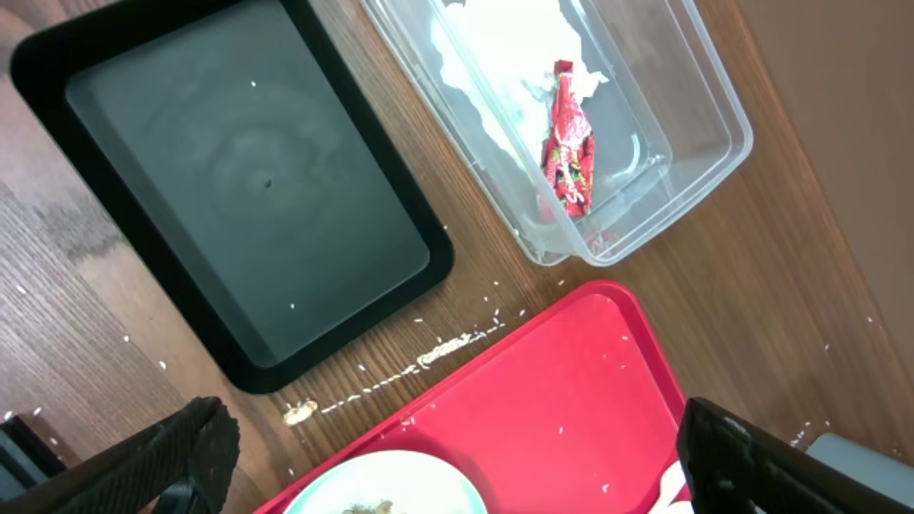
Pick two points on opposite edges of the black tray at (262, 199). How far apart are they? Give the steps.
Physical size ≈ 20.2 cm
Edges: (124, 232), (353, 81)
Apparent size = √((353 - 124)² + (232 - 81)²) = 274 px
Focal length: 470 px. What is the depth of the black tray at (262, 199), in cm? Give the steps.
Depth = focal length · physical size / apparent size = 470 · 20.2 / 274 = 34.6 cm
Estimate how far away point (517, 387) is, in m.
0.42
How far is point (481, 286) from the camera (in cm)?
41.2
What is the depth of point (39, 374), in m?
0.32
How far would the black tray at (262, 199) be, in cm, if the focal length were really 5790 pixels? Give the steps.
Depth = focal length · physical size / apparent size = 5790 · 20.2 / 274 = 426.9 cm
